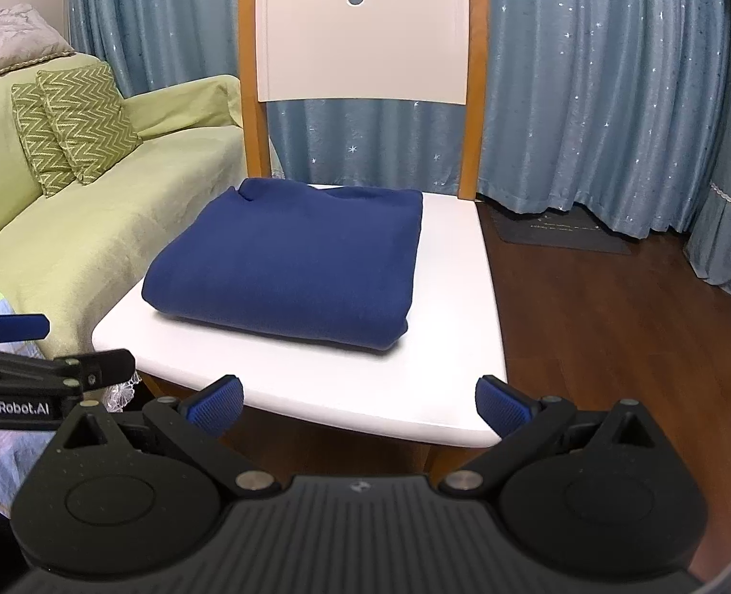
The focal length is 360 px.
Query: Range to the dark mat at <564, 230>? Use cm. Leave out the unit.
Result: 139.5
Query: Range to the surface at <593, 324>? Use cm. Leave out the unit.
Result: 95.7
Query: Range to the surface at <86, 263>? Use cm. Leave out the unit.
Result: 42.0
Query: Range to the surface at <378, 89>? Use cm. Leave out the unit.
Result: 47.8
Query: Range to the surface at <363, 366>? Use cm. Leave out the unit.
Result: 27.0
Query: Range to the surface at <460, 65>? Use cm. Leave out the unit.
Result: 43.1
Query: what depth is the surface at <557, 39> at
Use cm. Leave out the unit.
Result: 96.9
